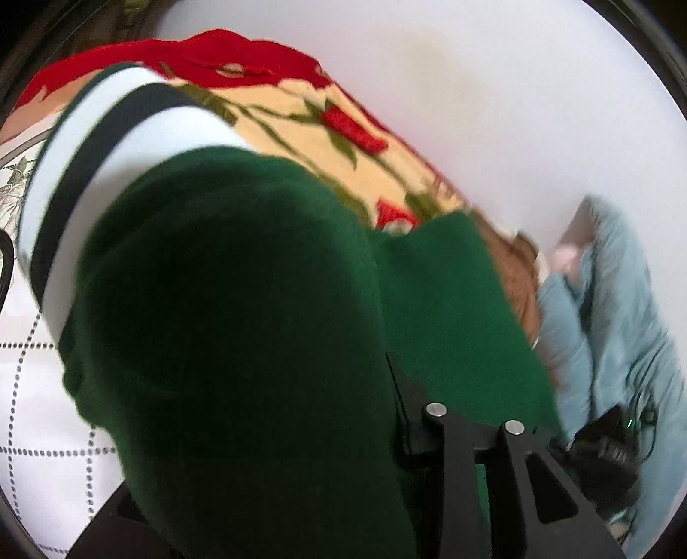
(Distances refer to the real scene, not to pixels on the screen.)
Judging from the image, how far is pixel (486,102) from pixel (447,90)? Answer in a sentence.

They're about 11.6cm apart.

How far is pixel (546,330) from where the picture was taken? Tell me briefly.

45.7cm, roughly.

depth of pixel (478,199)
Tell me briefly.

About 72.1cm from the camera.

